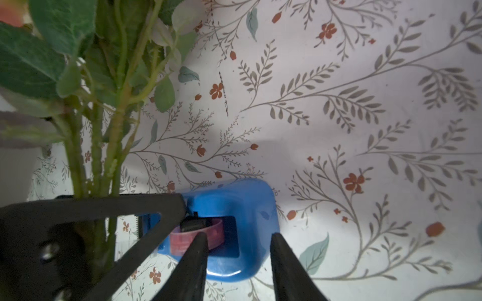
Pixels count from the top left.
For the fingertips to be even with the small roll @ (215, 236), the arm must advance 0.012 m.
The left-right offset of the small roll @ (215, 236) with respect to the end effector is 0.016 m to the left.
